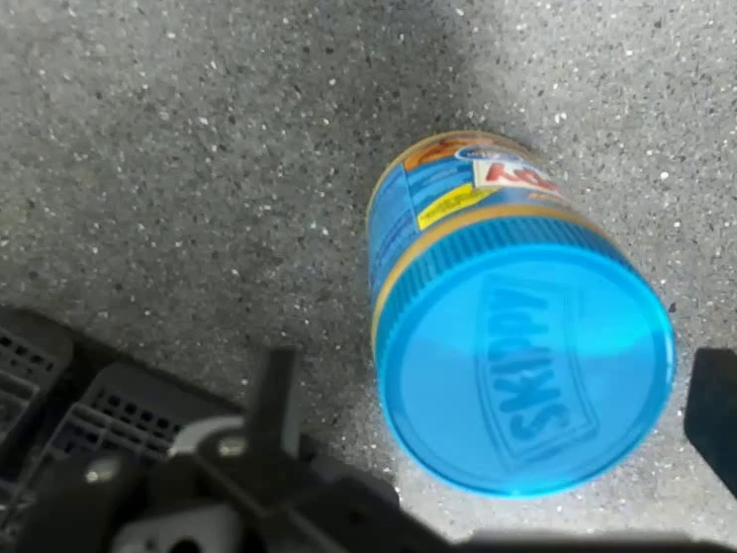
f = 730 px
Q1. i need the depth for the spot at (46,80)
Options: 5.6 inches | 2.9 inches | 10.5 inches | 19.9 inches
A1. 10.5 inches

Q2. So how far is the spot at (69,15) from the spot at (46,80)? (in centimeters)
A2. 2.5 centimeters

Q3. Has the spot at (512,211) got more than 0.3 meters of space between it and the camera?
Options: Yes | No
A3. No

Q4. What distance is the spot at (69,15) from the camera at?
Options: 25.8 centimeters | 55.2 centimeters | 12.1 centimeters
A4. 25.8 centimeters

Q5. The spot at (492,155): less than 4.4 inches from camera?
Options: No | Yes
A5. No

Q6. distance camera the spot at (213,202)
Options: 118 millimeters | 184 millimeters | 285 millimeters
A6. 285 millimeters

